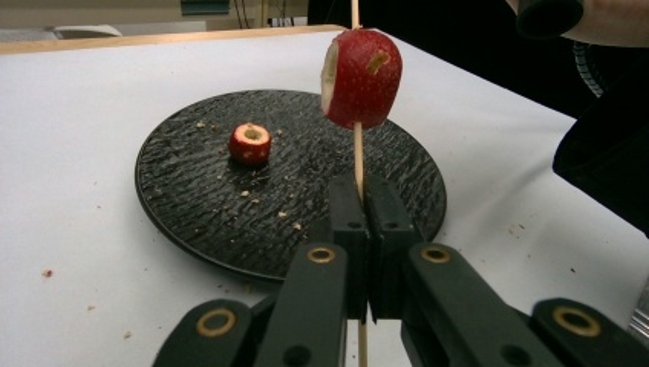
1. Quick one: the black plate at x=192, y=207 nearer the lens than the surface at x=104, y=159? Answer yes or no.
Yes
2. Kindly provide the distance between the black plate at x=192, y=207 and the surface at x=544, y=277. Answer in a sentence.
It comes to 22.6 centimeters.
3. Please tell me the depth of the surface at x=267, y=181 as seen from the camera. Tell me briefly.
Around 22.8 centimeters.
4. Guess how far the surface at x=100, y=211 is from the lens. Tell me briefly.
Close to 19.8 centimeters.
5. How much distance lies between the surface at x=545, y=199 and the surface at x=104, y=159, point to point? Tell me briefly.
35.2 centimeters or so.
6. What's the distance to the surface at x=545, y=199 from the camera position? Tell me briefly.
Somewhere near 28.5 centimeters.
